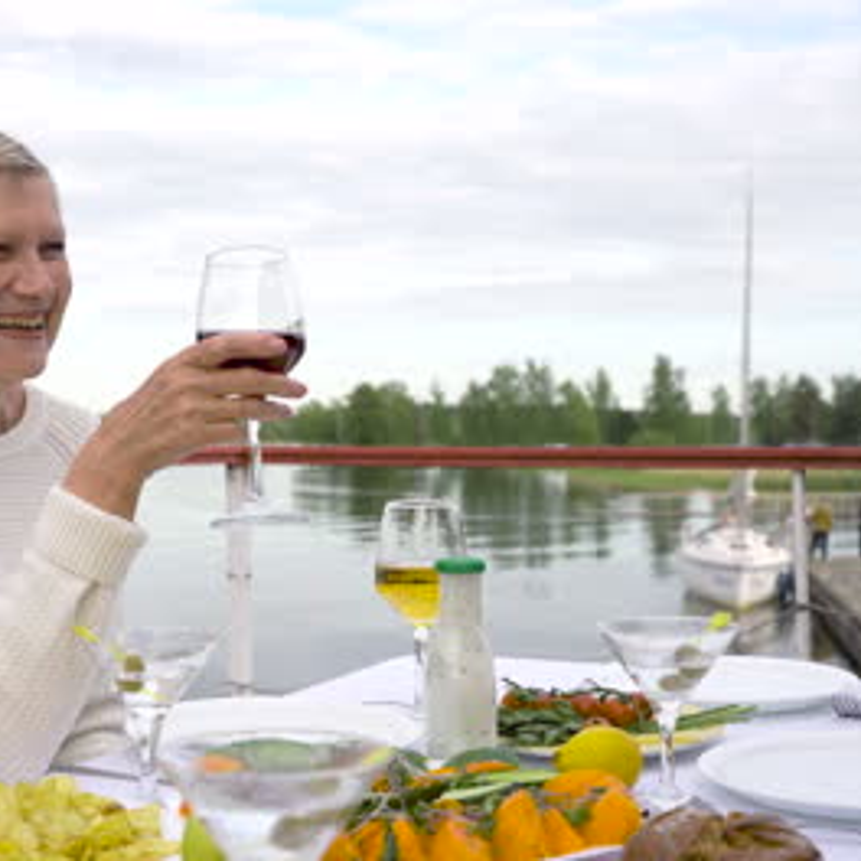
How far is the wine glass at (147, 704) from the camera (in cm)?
111.4
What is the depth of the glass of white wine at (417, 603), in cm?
151.9
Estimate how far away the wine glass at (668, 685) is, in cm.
111.9
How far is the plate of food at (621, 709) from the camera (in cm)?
133.7
